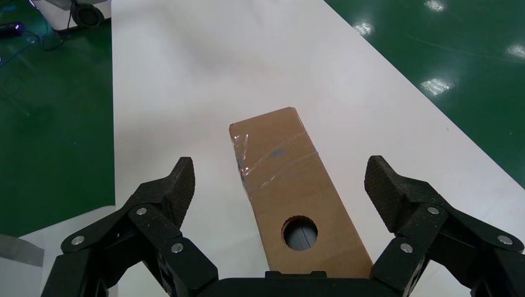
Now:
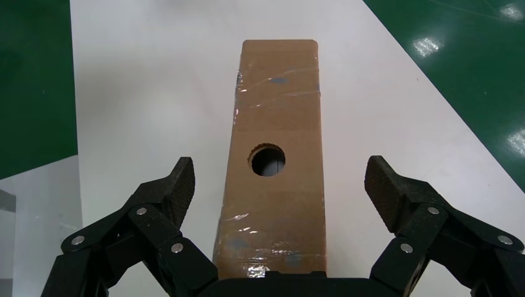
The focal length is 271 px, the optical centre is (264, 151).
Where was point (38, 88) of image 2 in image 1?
[69, 141]
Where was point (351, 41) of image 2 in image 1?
[373, 93]
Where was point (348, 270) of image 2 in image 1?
out of view
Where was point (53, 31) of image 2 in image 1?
[85, 89]
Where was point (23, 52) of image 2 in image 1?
[58, 109]
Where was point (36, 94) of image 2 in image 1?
[66, 147]
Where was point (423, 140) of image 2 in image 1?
[459, 188]
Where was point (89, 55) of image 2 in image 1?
[126, 114]
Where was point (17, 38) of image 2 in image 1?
[54, 96]
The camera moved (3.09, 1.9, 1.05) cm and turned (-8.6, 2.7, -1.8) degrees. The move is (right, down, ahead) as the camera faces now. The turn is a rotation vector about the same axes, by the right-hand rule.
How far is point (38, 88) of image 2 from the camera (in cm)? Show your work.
In image 1: (69, 141)
Lens distortion: small
Without the rotation = (69, 141) rotated by (8.6, -2.7, 1.8) degrees = (46, 92)
Parallax in x = 46 - 38 = 8 px, too small to triangulate
Estimated depth ≈ 135.6 cm
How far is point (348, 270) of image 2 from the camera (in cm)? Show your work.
In image 1: out of view, so can't triangulate
Estimated depth ≈ 34.2 cm
